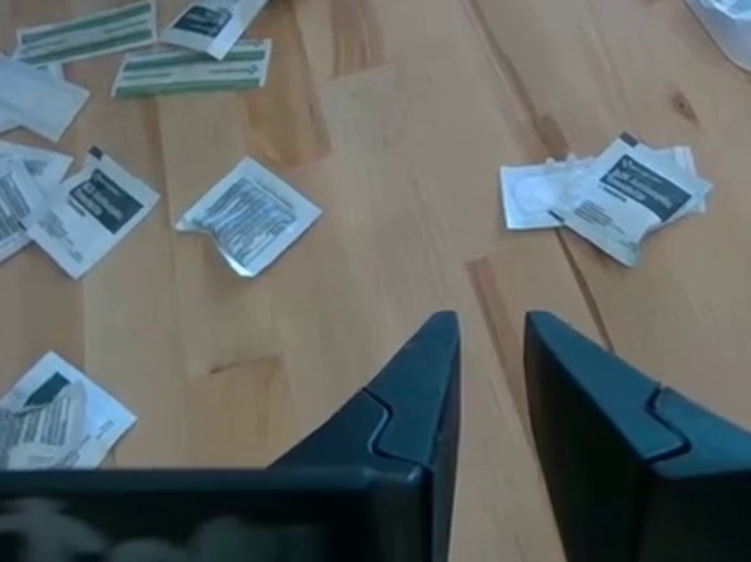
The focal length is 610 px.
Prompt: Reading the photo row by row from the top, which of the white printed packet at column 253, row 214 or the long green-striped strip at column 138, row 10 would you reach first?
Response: The long green-striped strip

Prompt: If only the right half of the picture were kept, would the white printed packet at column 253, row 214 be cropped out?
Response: Yes

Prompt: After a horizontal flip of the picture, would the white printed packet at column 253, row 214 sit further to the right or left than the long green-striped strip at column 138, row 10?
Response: Left

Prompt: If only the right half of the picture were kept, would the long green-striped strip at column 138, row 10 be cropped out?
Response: Yes

